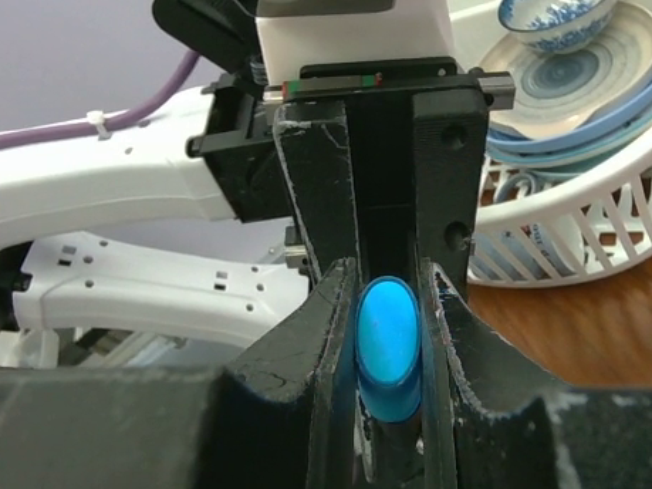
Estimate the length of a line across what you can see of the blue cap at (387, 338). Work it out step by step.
True size ~ 3.1 cm
Edges: (386, 277), (390, 421)
Size in pixels = sqrt((390 - 386)**2 + (421 - 277)**2) = 144 px
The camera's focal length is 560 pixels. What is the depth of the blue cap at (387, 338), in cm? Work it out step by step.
Depth = focal length * true size / size in pixels = 560 * 3.1 / 144 = 12.1 cm
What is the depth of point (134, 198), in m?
0.300
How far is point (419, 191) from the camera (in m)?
0.170
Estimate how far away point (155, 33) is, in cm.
57.7
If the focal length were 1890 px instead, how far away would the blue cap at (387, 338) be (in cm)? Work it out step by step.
Depth = focal length * true size / size in pixels = 1890 * 3.1 / 144 = 40.7 cm
